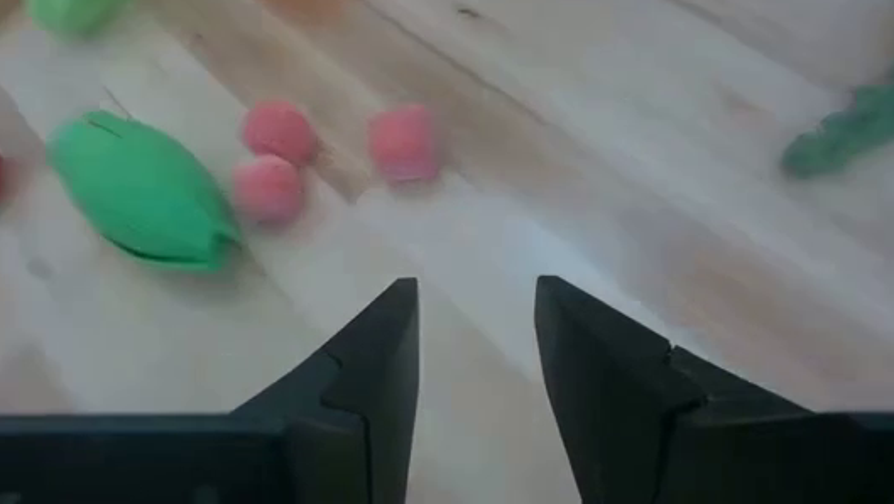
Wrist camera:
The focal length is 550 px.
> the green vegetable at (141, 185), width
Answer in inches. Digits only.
1.8
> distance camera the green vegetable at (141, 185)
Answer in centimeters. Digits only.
21.2
